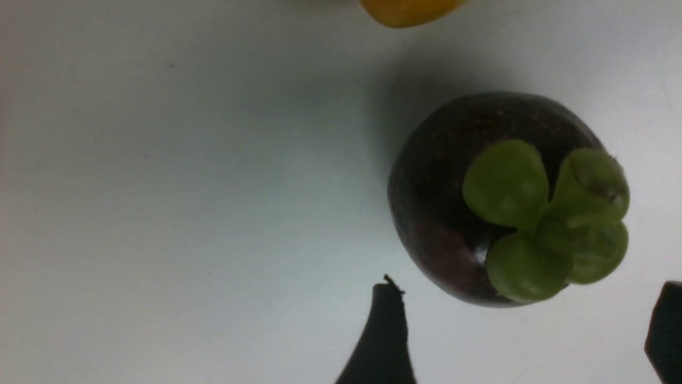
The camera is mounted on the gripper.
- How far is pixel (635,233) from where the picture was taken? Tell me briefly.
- Depth: 180 mm.
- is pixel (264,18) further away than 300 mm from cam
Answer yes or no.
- No.
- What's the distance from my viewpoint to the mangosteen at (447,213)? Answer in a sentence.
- It's 119 mm away.
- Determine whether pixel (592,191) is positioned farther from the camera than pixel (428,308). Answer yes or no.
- No.
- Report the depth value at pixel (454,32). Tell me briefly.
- Somewhere near 157 mm.
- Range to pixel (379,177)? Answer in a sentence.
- Its depth is about 170 mm.
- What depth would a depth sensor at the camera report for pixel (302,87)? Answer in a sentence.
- It's about 160 mm away.
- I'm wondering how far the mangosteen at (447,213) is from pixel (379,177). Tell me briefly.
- Close to 53 mm.
